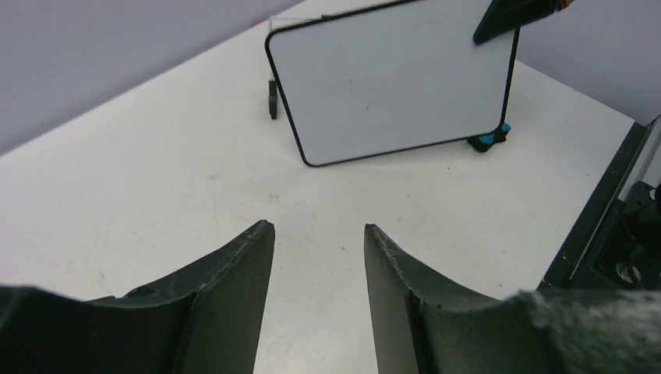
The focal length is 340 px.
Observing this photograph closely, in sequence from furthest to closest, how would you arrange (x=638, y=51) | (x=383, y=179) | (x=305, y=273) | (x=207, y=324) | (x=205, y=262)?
(x=638, y=51) → (x=383, y=179) → (x=305, y=273) → (x=205, y=262) → (x=207, y=324)

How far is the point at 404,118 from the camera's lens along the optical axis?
1.566 feet

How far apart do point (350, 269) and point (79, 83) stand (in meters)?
0.521

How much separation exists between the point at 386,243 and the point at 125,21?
2.012ft

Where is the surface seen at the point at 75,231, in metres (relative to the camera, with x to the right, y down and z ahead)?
(-0.345, 0.054, 0.454)

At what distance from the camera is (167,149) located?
0.536 metres

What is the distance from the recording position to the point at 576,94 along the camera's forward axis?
652mm

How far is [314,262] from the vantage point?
17.59 inches

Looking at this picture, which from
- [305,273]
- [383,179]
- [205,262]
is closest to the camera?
[205,262]

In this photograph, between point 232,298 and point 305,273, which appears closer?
point 232,298

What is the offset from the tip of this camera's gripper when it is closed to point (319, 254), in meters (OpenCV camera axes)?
(-0.006, 0.068, 0.304)

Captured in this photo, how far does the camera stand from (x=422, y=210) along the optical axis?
496 millimetres

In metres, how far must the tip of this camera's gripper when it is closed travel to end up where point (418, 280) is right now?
0.070

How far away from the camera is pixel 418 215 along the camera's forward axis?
49.2 centimetres

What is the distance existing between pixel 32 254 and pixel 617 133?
94.1 cm

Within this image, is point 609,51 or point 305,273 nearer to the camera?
point 305,273

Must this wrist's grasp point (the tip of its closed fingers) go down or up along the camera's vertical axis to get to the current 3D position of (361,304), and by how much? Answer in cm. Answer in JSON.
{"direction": "down", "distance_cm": 12.4}

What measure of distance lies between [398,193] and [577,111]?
410 millimetres

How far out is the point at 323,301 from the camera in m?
0.420

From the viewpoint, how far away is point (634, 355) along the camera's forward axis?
3.1cm

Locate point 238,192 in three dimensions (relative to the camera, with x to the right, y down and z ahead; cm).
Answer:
(-13.3, 0.1, 49.9)

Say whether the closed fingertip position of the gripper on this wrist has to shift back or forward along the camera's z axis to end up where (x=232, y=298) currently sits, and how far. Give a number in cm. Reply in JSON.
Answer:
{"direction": "back", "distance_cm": 6.0}

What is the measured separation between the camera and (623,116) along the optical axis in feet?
2.051

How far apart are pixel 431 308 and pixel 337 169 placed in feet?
1.550

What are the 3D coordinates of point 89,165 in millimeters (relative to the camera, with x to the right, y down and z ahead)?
(-367, -40, 511)

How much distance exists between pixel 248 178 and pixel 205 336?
0.456 m

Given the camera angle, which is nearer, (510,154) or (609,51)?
(510,154)
